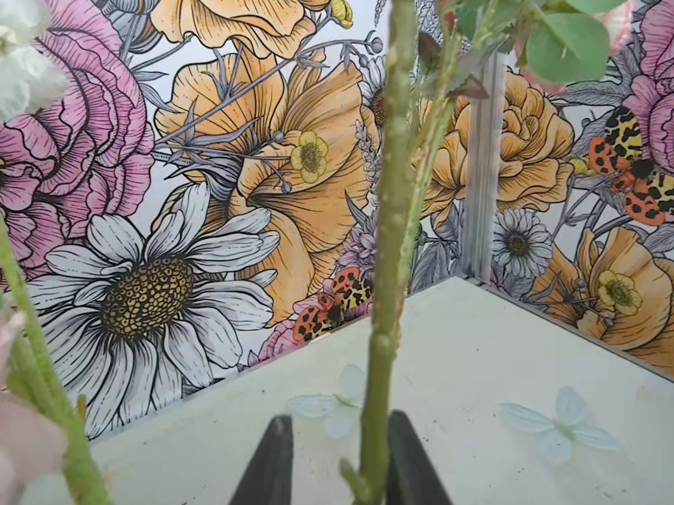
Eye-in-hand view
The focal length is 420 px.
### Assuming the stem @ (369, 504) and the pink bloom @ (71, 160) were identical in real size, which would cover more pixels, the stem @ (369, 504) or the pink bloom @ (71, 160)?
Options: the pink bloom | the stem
the stem

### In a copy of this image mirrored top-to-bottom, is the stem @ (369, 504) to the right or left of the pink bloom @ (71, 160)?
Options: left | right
right

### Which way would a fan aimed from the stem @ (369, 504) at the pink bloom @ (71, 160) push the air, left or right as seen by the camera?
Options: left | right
left

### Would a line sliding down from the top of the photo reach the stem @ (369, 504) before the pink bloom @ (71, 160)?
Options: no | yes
no

